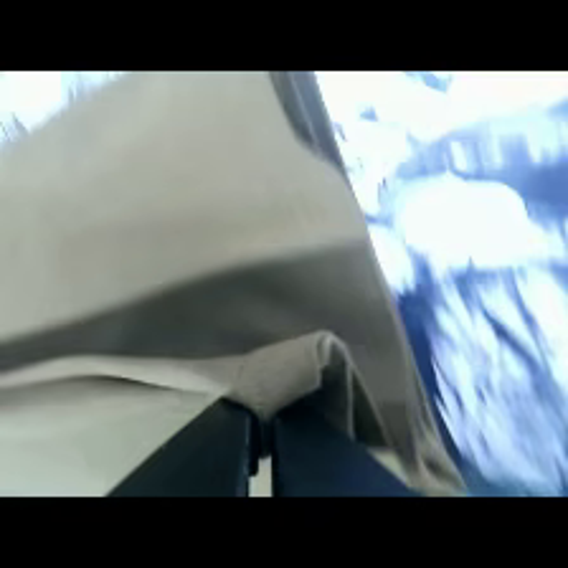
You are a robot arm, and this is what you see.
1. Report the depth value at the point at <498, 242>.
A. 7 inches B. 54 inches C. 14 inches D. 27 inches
A
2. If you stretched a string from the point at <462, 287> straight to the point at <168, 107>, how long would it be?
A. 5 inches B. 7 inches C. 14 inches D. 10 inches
A
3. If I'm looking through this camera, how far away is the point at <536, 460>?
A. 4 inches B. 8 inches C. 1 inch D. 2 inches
B
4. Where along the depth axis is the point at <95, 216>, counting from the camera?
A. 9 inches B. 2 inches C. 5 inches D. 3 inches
A
